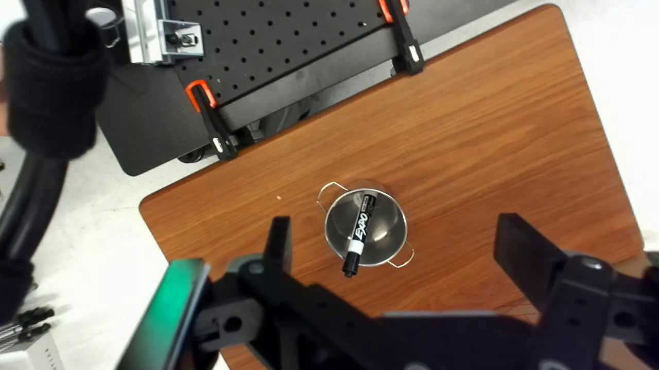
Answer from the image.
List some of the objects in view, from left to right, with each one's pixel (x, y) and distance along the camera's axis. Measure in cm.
1. black perforated metal board: [146, 117]; 52.7 cm
2. silver metal bracket: [153, 38]; 46.5 cm
3. black orange clamp: [224, 144]; 49.5 cm
4. black perforated metal board: [249, 44]; 49.1 cm
5. black Expo marker: [356, 244]; 45.8 cm
6. silver metal pot: [387, 235]; 49.5 cm
7. black orange clamp: [411, 59]; 45.2 cm

